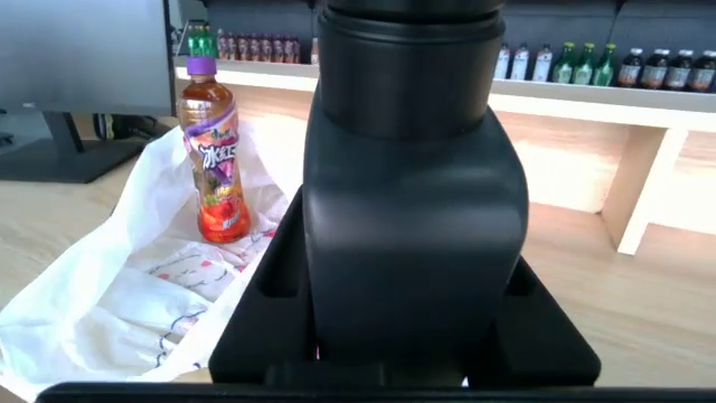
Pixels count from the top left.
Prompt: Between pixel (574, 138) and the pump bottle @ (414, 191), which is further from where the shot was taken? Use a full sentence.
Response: For the pump bottle @ (414, 191) versus pixel (574, 138), the deeper object is pixel (574, 138).

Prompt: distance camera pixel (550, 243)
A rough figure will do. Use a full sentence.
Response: The distance between the lens and pixel (550, 243) is 17 inches.

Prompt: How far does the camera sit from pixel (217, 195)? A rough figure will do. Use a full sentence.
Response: The image puts pixel (217, 195) at a depth of 16 inches.

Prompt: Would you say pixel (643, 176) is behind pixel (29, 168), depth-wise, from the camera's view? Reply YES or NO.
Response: NO

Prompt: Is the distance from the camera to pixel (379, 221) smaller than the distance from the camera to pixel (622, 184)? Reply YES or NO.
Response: YES

